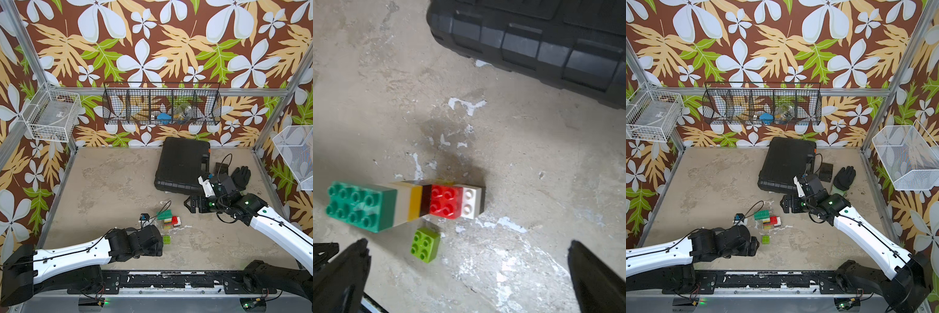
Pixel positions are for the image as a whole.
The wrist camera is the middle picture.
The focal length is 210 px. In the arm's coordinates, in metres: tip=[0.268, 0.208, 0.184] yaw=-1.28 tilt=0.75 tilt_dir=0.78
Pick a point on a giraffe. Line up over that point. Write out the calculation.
Giraffe: at (406, 204)
Spot straight below the gripper: (522, 206)
Gap right in the picture ≈ -0.095 m
Gap up in the picture ≈ 0.007 m
Picture right, in the arm's axes = (cos(yaw), sin(yaw)) = (cos(-1.28), sin(-1.28)) = (0.287, -0.958)
Picture up, in the arm's axes = (-sin(yaw), cos(yaw)) = (0.958, 0.287)
Move = gap right × picture right + gap up × picture up = -0.095 × (0.287, -0.958) + 0.007 × (0.958, 0.287) = (-0.021, 0.093) m
Goal = tip + move = (0.268, 0.208) + (-0.021, 0.093) = (0.247, 0.301) m
Distance to move = √((-0.021)² + 0.093²) = 0.095 m
Lined up already (within 0.02 m)? 0.095 ≥ 0.02, so no
